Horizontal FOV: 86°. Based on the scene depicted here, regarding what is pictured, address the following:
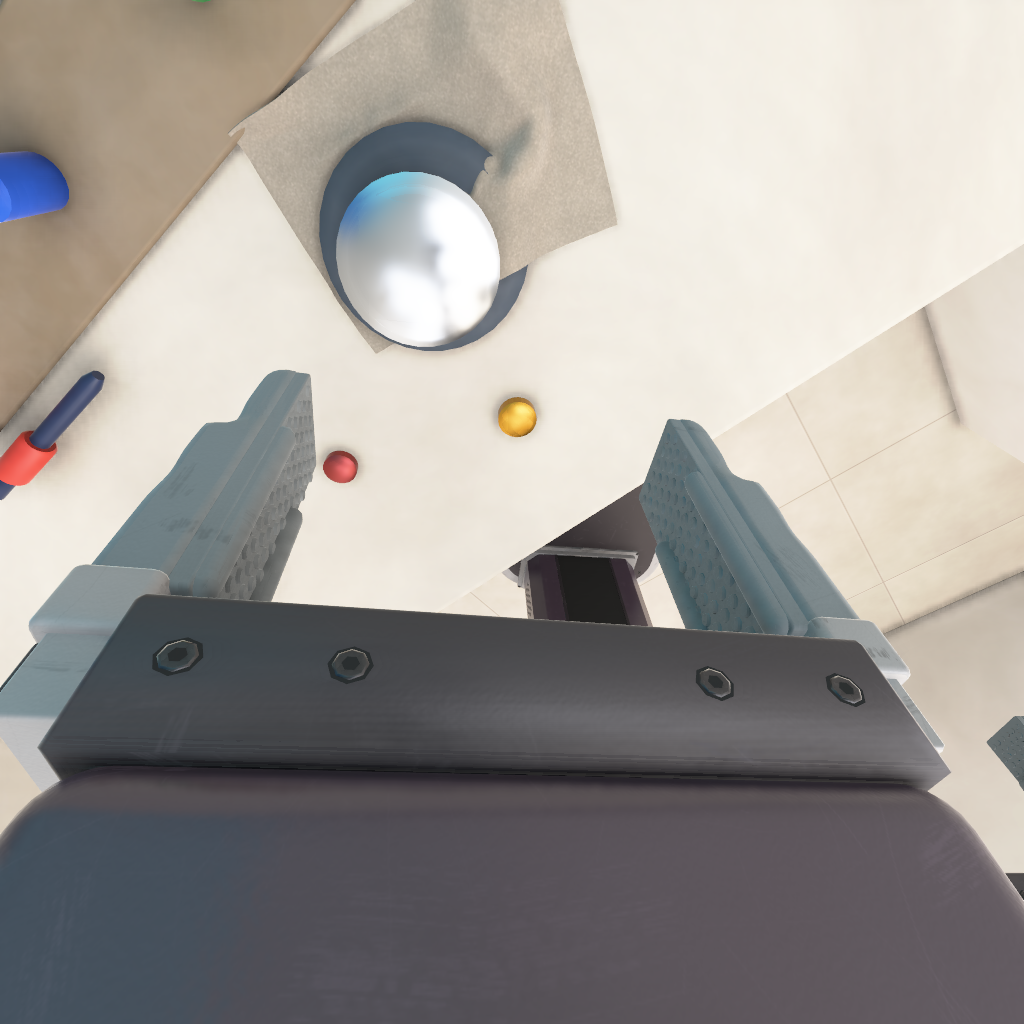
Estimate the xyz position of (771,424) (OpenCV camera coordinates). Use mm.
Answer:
(647, -218, 1353)

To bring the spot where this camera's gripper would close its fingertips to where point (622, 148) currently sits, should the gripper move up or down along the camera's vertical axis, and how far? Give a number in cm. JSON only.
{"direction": "up", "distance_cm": 24.4}

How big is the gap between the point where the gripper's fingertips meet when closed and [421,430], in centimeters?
37.8

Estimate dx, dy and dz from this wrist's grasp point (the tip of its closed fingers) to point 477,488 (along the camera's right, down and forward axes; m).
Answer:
(-0.030, -0.004, 0.407)

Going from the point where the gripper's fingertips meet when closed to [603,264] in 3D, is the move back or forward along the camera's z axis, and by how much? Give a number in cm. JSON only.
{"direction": "forward", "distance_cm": 28.7}

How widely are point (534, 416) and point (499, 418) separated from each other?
32mm

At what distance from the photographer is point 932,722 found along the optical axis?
63.29 inches

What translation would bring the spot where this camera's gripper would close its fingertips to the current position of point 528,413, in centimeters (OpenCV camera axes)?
(2.1, -7.0, 34.5)

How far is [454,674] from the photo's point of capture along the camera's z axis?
6.1 cm

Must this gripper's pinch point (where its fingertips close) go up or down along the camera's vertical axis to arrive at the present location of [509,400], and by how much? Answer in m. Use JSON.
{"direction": "up", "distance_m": 0.083}

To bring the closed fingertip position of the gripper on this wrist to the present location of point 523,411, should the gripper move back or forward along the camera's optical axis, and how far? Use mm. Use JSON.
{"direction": "forward", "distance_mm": 344}

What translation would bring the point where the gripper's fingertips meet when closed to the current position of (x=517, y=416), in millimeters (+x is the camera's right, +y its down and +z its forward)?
(11, -68, 346)

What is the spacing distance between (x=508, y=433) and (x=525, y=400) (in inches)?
1.35

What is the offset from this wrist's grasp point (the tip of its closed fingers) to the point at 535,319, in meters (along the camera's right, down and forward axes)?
(0.026, -0.144, 0.310)

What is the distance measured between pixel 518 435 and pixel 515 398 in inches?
1.36

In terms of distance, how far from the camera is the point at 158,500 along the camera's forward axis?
0.09m

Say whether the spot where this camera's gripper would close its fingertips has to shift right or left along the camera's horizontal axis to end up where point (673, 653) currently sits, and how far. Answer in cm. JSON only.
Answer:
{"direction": "right", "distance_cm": 2.7}

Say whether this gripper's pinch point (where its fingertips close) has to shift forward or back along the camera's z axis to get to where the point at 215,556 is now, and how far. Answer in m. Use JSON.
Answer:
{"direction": "back", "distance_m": 0.069}

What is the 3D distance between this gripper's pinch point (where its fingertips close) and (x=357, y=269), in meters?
0.27

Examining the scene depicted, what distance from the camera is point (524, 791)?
5.2 cm
